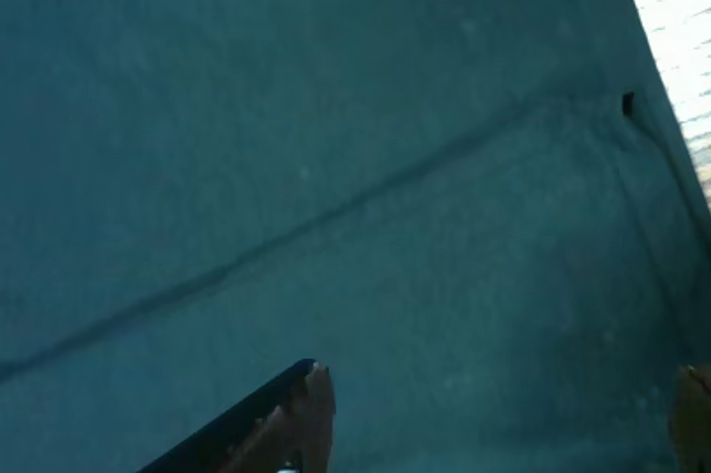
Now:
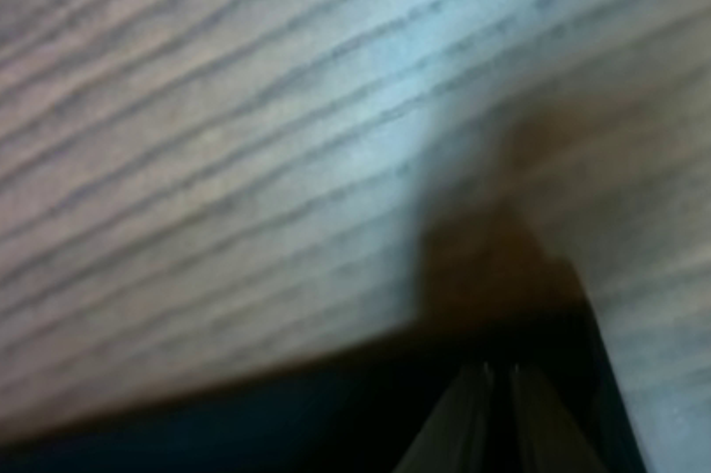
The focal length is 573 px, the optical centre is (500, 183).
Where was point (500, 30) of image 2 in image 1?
out of view
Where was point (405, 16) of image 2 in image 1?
out of view
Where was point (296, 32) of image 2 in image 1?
out of view
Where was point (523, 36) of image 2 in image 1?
out of view
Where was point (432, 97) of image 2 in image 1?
out of view
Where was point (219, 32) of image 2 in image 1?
out of view
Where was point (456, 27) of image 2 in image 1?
out of view
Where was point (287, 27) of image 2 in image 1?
out of view
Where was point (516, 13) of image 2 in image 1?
out of view
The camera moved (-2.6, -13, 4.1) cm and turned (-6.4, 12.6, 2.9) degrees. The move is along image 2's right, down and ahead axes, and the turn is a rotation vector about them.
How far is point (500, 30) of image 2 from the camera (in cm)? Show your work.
In image 1: out of view, so can't triangulate
Depth by eye ~ 13.1 cm
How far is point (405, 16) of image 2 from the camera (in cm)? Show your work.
In image 1: out of view, so can't triangulate
Depth by eye ~ 13.1 cm
